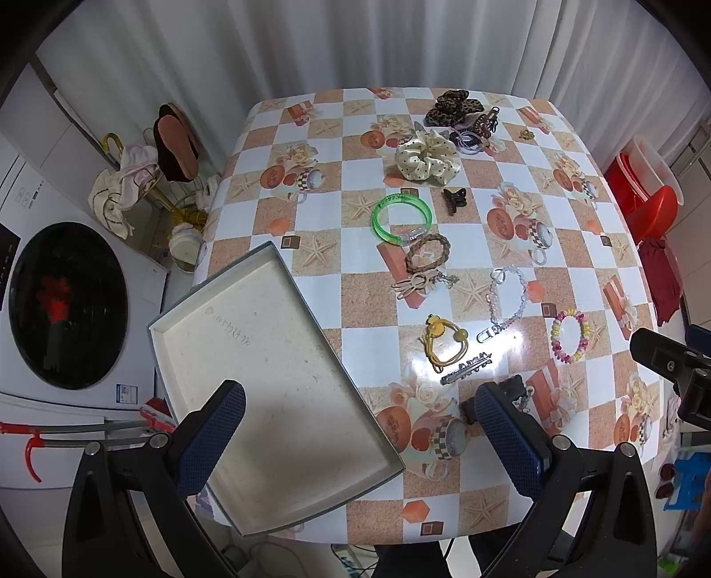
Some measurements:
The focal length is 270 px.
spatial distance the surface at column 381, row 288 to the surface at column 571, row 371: 0.275m
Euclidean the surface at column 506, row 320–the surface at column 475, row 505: 0.227m
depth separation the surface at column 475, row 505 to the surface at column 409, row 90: 0.227m
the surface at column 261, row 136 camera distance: 0.433m
